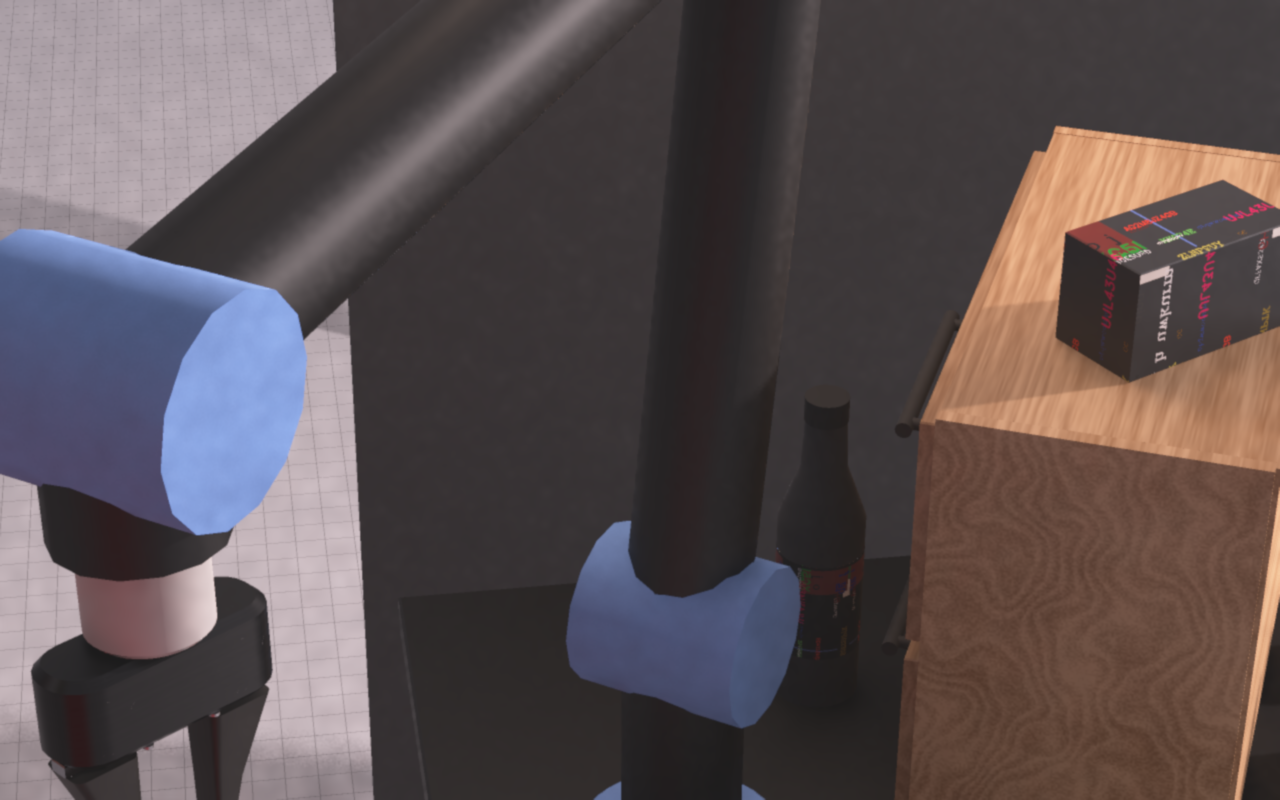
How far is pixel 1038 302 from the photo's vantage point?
5.701 feet

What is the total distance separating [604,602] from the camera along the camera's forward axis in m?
1.67

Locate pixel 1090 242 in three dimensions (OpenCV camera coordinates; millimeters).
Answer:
(262, -92, 1650)

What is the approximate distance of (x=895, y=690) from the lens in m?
1.97

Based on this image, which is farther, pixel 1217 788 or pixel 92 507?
pixel 1217 788

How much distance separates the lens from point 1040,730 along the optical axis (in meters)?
1.70

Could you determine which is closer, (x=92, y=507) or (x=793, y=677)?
(x=92, y=507)

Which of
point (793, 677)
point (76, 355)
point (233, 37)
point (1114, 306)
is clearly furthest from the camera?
point (233, 37)

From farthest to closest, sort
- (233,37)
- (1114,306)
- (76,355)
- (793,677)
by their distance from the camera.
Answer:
(233,37), (793,677), (1114,306), (76,355)

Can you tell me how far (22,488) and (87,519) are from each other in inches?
95.34

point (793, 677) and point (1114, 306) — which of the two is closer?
point (1114, 306)

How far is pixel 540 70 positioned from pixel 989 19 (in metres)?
1.05

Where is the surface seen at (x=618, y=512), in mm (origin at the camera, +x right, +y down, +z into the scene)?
(-19, 97, 2457)

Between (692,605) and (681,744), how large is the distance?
101 millimetres

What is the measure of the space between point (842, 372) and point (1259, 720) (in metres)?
0.59

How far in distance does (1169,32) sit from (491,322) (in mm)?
601

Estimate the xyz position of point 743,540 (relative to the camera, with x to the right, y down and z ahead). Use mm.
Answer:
(60, 82, 1657)

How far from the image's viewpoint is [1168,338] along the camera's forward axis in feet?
5.43

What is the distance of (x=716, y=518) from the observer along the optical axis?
1.64 m

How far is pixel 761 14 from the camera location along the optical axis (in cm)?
153.5

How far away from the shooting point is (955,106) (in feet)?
7.57

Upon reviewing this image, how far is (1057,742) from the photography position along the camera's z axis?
170.2cm

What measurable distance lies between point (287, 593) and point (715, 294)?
69.74 inches
